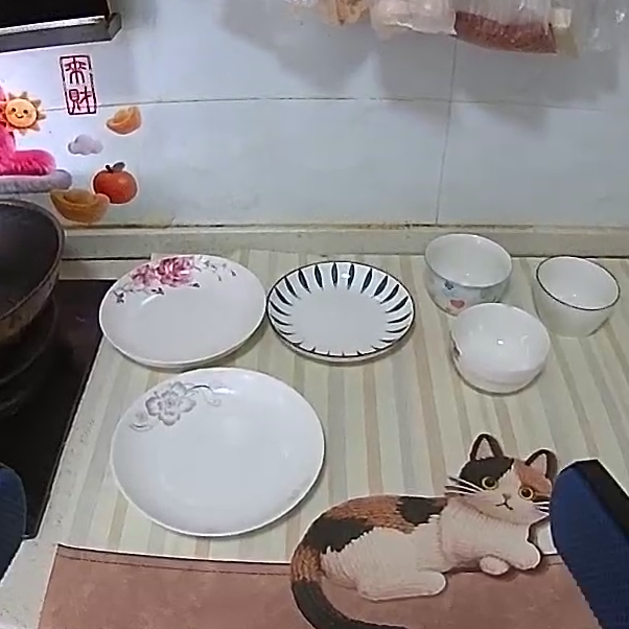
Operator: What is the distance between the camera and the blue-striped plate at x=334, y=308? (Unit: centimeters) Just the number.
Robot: 79.8
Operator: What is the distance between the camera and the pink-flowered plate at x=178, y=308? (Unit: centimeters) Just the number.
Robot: 80.4
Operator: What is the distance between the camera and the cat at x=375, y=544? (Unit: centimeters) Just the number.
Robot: 53.4
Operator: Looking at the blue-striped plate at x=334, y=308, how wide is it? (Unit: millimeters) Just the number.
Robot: 180
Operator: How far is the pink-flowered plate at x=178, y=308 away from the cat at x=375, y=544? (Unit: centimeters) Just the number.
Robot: 39.9
